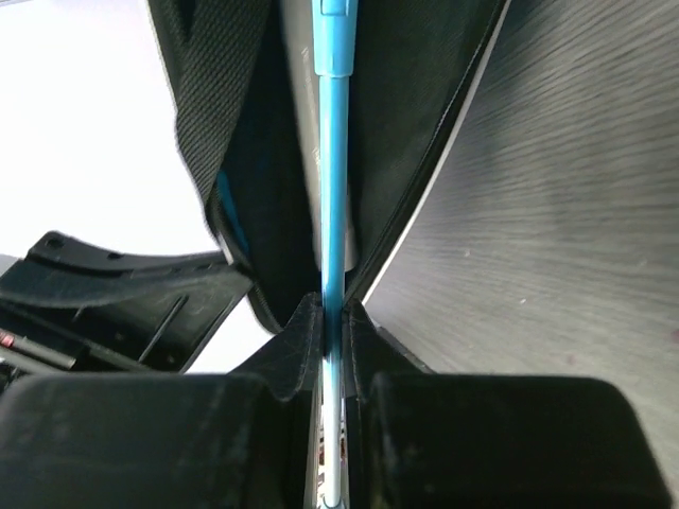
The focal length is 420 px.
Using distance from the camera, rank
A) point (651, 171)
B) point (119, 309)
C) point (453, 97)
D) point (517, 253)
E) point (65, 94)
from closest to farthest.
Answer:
1. point (651, 171)
2. point (453, 97)
3. point (517, 253)
4. point (119, 309)
5. point (65, 94)

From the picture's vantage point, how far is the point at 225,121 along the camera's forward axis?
0.467 feet

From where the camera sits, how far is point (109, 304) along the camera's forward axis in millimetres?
214

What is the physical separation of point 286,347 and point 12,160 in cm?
93.4

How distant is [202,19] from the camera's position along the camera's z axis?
126mm

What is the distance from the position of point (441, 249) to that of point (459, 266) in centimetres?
2.3

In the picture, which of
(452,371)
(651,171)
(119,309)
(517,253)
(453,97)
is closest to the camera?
(651,171)

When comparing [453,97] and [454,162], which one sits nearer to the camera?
[453,97]

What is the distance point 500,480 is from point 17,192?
38.85 inches

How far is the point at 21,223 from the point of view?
2.578 ft

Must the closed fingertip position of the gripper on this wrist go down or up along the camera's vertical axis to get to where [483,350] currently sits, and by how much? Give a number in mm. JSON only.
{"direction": "down", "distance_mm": 44}

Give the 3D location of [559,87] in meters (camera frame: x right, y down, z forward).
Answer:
(0.070, -0.053, 0.132)

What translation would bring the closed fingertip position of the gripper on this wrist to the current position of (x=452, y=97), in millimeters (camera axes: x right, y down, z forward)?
(40, -71, -9)

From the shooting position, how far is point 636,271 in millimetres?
128

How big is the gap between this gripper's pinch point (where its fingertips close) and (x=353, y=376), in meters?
0.071

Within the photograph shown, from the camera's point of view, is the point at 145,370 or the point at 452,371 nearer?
the point at 145,370

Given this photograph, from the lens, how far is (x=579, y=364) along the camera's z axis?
6.76 inches

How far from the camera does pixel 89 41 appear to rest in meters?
0.783

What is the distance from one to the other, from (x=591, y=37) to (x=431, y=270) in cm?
20.7

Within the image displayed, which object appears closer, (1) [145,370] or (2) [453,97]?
(2) [453,97]

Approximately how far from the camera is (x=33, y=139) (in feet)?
2.553

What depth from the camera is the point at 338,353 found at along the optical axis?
12.7 centimetres

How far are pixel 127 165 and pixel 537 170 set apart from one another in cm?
83.5

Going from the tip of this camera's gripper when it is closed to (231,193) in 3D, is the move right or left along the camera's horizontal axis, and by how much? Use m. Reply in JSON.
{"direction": "left", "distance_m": 0.045}

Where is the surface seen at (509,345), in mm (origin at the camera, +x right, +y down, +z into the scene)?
(93, 50, 227)

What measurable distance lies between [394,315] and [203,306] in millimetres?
299

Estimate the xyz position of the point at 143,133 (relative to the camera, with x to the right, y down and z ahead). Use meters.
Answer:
(-0.390, -0.239, 0.814)
